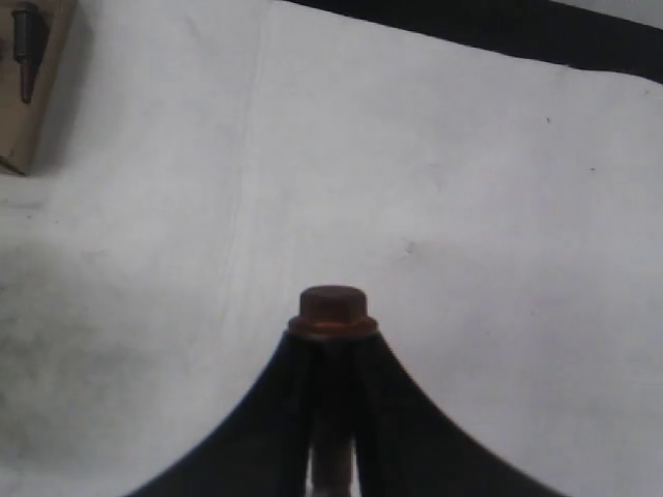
Operator: What is the distance between the camera and the box at (21, 115)?
Robot: 14.6 in
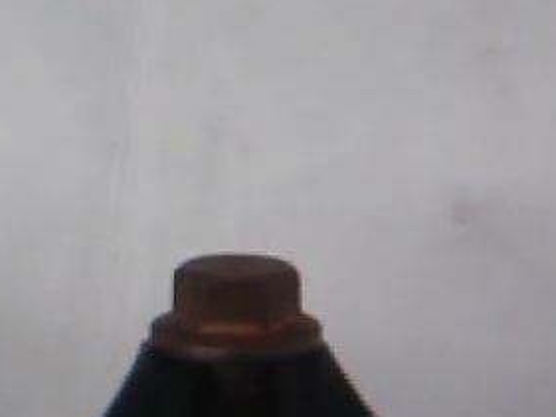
Operator: What is the distance between the camera and the copper-coloured bolt at (238, 299)?
Robot: 4.2 in
